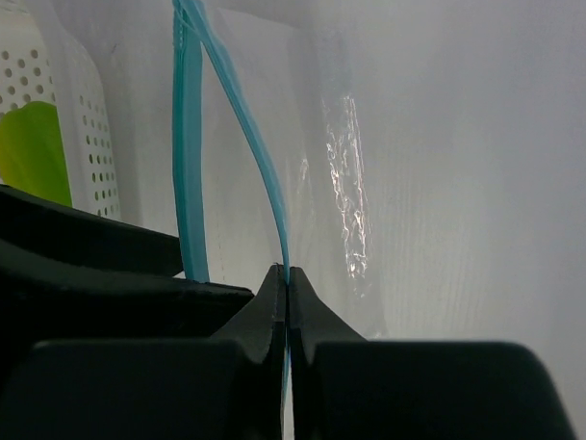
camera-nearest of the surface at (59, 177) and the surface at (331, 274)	The surface at (59, 177)
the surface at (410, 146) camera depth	0.276 meters
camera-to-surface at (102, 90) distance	0.267 meters
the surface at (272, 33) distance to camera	0.264 meters
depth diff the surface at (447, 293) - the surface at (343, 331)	0.213 meters
